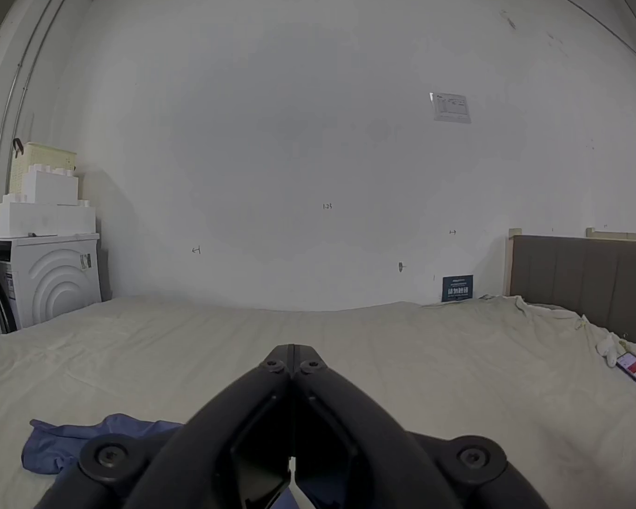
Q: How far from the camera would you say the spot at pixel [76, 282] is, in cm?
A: About 92.5 centimeters.
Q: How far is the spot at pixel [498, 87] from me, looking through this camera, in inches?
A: 42.7 inches, roughly.
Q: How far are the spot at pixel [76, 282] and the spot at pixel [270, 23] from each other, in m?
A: Around 1.735 meters, point to point.
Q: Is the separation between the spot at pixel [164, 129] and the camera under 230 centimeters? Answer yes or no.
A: Yes.
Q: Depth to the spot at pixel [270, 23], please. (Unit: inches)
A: 42.2 inches.
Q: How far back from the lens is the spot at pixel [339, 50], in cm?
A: Maybe 108.9 centimeters.
